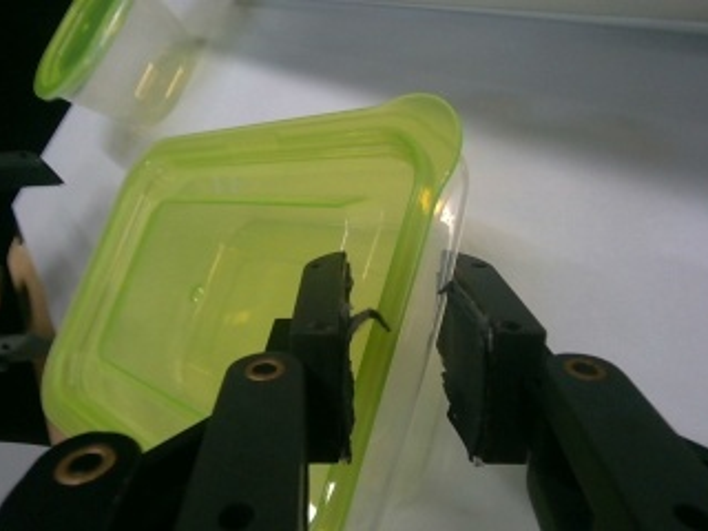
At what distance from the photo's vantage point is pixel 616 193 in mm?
128

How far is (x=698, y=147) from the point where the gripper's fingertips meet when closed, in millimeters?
86

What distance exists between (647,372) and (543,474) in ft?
0.185

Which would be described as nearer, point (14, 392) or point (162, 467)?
point (162, 467)

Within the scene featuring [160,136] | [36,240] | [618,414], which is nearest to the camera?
[618,414]

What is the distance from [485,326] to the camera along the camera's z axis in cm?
7.5

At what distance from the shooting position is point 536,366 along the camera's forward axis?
73mm

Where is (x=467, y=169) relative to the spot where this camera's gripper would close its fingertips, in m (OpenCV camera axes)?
(0.029, -0.038, 0.045)

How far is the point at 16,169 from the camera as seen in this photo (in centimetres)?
25.1

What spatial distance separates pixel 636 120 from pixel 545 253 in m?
0.044

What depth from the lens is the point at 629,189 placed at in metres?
0.126

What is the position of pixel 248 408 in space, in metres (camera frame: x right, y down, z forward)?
(-0.014, 0.019, 0.063)

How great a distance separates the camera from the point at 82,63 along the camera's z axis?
0.860 feet

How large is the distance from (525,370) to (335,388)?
2.9 centimetres

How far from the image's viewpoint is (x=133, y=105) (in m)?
0.301

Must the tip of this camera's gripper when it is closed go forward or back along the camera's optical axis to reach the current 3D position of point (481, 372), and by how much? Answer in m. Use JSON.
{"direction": "back", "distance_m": 0.037}

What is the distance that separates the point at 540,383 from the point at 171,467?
2.12 inches

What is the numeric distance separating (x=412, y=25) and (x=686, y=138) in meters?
0.119

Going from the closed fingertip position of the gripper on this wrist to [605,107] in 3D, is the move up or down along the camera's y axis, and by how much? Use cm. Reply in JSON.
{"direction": "up", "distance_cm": 5.2}

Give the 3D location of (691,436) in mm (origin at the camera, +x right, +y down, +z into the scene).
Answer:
(72, 36, 102)

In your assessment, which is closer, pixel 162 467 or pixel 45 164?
pixel 162 467

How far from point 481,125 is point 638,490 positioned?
0.438 ft

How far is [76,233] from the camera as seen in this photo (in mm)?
342

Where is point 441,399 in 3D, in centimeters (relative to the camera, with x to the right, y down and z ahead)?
(2.5, 3.8, 13.5)

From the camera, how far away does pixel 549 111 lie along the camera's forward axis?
0.148m

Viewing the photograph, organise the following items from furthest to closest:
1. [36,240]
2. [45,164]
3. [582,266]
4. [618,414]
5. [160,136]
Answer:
[36,240] > [160,136] > [45,164] > [582,266] > [618,414]

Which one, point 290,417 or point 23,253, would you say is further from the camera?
point 23,253
